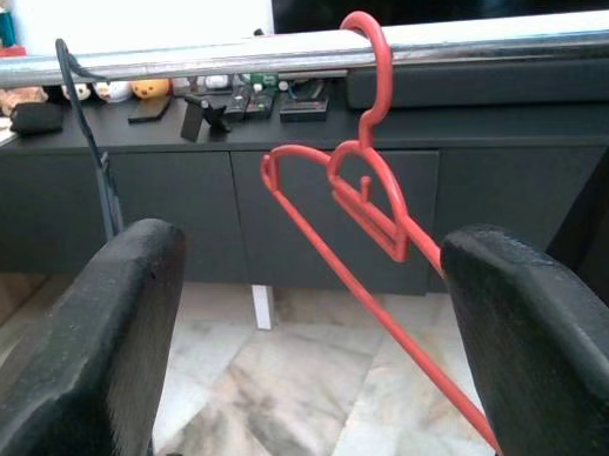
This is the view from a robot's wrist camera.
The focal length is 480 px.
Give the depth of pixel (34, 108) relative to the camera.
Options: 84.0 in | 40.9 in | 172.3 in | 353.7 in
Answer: 40.9 in
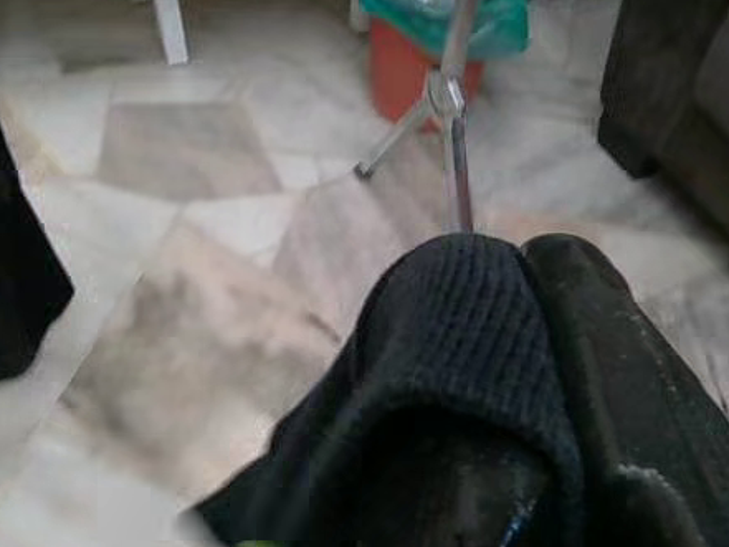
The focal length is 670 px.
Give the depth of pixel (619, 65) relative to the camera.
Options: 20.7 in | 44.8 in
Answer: 44.8 in
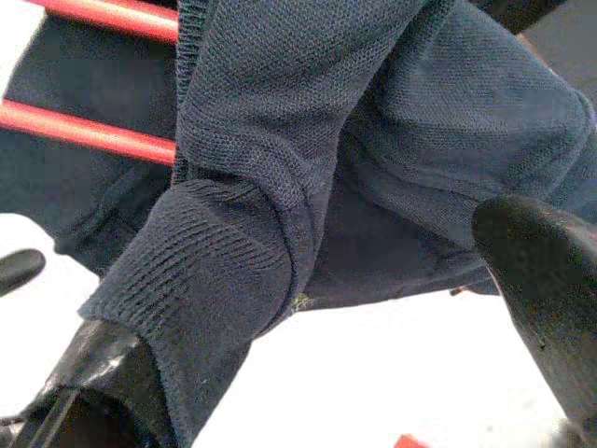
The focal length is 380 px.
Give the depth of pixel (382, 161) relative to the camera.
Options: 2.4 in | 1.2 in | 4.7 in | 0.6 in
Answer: 4.7 in
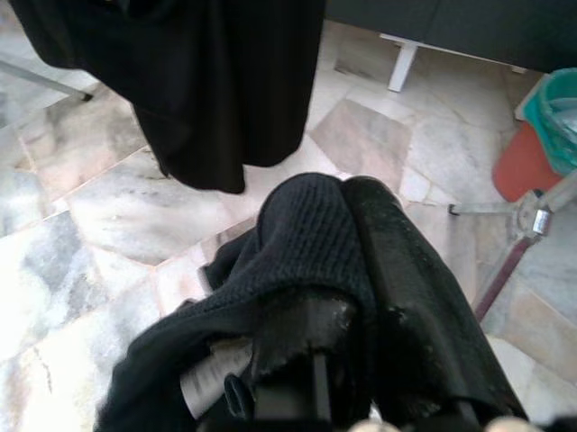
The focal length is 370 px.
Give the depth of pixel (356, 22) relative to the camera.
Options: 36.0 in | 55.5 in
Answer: 36.0 in
